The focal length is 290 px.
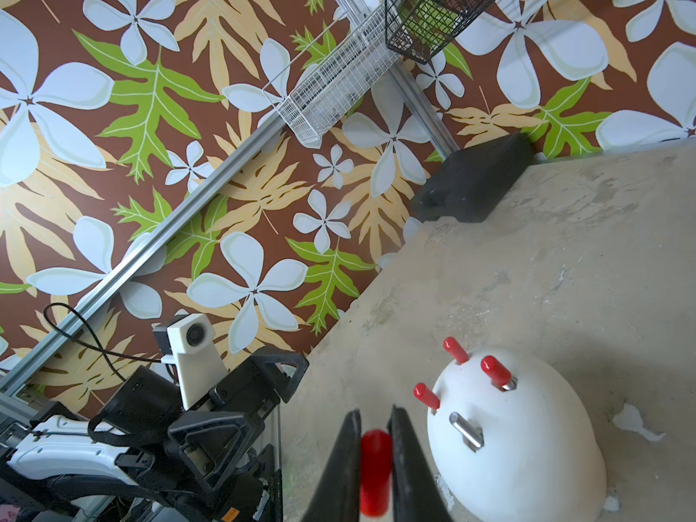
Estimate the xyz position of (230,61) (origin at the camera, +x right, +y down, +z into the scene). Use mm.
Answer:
(-241, -387, 635)

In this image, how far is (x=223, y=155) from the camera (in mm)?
660

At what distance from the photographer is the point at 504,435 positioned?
17.8cm

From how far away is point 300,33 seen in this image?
659 millimetres

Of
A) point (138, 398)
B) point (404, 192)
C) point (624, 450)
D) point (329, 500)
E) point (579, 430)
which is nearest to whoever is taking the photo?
point (329, 500)

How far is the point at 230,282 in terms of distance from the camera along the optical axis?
2.329 feet

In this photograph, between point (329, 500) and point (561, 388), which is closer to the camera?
point (329, 500)

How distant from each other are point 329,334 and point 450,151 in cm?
54.7

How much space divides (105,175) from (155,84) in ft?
0.64

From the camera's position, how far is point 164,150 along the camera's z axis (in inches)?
24.90

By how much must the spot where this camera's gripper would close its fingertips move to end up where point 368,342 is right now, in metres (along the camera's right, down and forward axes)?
(0.033, 0.098, 0.474)

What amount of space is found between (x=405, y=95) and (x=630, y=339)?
2.217ft

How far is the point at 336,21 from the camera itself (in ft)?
2.21

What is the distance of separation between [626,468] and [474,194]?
0.42 metres

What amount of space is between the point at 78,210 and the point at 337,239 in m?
0.52

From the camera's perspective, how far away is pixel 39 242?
1.992 ft

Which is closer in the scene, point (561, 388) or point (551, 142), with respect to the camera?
point (561, 388)

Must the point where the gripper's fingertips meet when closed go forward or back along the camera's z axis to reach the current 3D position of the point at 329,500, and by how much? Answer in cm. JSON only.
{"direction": "back", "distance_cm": 3.3}

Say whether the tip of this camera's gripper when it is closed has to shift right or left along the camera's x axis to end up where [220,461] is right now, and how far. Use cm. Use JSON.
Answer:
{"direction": "left", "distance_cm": 11.8}

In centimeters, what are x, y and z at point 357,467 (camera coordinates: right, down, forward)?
(0.3, 4.8, 7.3)

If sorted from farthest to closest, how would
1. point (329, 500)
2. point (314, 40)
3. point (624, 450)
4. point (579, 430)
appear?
1. point (314, 40)
2. point (624, 450)
3. point (579, 430)
4. point (329, 500)

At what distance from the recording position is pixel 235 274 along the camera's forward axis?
2.328 ft

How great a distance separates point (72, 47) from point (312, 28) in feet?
1.45

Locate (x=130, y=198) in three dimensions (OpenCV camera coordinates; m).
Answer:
(-0.434, -0.118, 0.631)

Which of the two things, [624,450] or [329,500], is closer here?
[329,500]

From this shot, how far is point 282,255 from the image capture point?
0.73m

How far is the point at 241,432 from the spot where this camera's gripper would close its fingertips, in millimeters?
200
